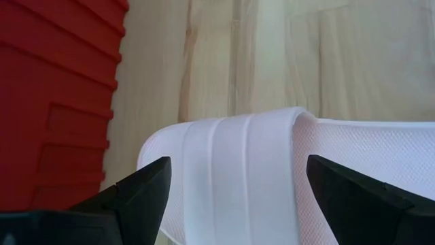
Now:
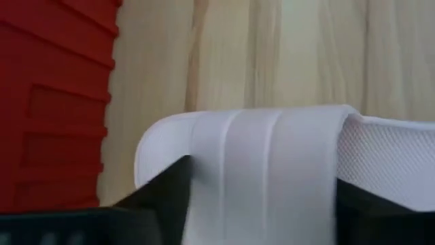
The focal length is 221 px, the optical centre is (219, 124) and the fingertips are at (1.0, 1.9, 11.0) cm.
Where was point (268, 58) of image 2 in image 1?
[246, 78]
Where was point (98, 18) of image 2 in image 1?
[105, 47]
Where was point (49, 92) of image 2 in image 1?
[63, 109]
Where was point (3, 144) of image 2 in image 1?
[25, 153]
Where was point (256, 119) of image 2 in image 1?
[234, 125]
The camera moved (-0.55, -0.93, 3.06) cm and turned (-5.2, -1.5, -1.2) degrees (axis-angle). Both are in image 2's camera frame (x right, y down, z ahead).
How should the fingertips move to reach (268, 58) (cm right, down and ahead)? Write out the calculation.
In image 1: (246, 78)
Lens distortion: small, but the point shifts too little to triangulate reliably
Depth ≈ 14.8 cm
Right of the camera = (x − centre x) × depth / focal length = (268 − 219) × 14.8 / 221 = 3.3 cm
Down from the camera = (y − centre y) × depth / focal length = (58 − 124) × 14.8 / 221 = -4.4 cm
From the fingertips = (right, down, depth) − fingertips = (3.3, -4.4, 14.8) − (1.0, 1.9, 11.0) = (2.3, -6.3, 3.8) cm
Between the fingers? no
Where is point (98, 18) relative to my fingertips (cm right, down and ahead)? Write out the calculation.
In image 1: (105, 47)
Lens distortion: small
Corrected for the turn = (105, 47) rotated by (5.2, 1.5, 1.2) degrees = (110, 23)
Shift in x = 110 − 98 = 12 px
Pixels from centre = 110 − 219 = -109 px
Depth = (focal length × move right − pixels from centre × move ahead) / shift = (221 × (-0.55) − (-109) × 3.06) / 12 = (-121.55 − (-333.54)) / 12 = 211.99 / 12 = 17.7 cm
Right of the camera ≈ -9.8 cm
Down from the camera ≈ -8.6 cm
From the fingertips = (right, down, depth) − fingertips = (-9.8, -8.6, 17.7) − (1.0, 1.9, 11.0) = (-10.8, -10.5, 6.7) cm
Between the fingers? no
